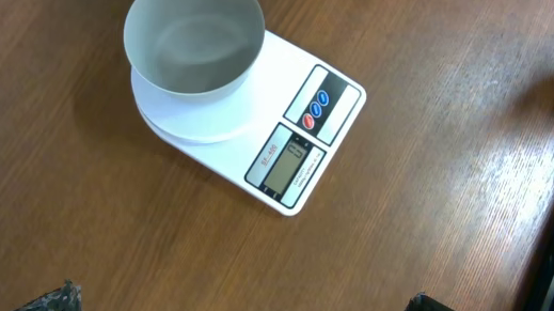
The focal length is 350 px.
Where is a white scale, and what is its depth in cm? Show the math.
Position in the image: (263, 135)
Edge pixels: (201, 164), (279, 37)
Apparent size = √((279 − 201)² + (164 − 37)²) = 149 px
Actual size ≈ 15.4 cm
Depth = focal length × actual size / apparent size = 350 × 15.4 / 149 = 36.2 cm
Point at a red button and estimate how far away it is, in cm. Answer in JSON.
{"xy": [307, 120], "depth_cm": 34.3}
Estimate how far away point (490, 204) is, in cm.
34.2
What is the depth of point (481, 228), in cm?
33.7
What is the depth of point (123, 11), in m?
0.398
